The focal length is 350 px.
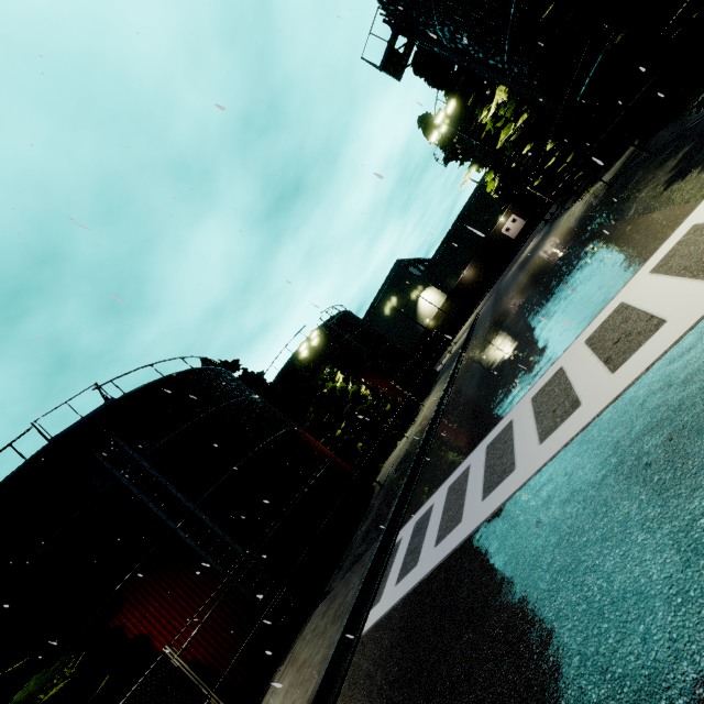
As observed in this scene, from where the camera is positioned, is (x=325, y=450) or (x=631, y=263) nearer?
(x=631, y=263)

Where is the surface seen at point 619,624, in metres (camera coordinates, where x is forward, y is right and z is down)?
(2.40, 1.82, 1.85)

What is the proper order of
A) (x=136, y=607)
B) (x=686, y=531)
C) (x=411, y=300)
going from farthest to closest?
(x=411, y=300), (x=136, y=607), (x=686, y=531)

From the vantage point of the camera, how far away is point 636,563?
101 inches

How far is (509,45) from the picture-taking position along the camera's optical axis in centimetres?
1258

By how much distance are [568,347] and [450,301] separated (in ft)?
181

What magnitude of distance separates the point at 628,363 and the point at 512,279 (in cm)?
2935

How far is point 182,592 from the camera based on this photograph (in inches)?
496

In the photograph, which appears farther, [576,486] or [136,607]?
[136,607]

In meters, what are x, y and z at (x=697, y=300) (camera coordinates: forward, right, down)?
(3.99, 3.92, -0.58)

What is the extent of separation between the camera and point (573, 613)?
2.79m

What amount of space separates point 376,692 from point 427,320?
5992cm

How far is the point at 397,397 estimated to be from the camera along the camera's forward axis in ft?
95.7

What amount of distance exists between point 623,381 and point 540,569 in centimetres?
246

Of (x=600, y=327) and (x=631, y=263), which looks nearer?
(x=600, y=327)

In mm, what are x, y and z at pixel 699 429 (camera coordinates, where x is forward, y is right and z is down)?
(2840, 2800, 626)

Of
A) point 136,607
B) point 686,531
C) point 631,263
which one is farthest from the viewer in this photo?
point 136,607

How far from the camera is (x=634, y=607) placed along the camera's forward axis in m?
2.38

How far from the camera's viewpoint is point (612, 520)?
3043mm

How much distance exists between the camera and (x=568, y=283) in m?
10.4

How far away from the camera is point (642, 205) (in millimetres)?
8258

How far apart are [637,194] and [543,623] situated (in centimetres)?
1085

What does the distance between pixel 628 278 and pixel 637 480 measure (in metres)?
4.74
